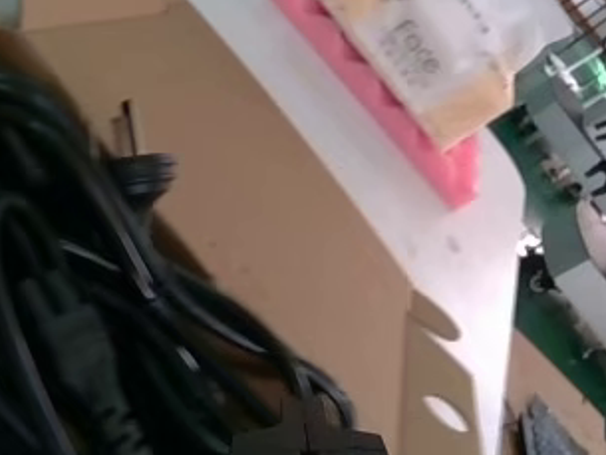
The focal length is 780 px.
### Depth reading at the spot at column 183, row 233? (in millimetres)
The spot at column 183, row 233 sits about 299 mm away.

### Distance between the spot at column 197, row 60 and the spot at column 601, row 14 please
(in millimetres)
Around 4153 mm, point to point.

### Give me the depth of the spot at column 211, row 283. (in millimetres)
The spot at column 211, row 283 sits about 298 mm away.

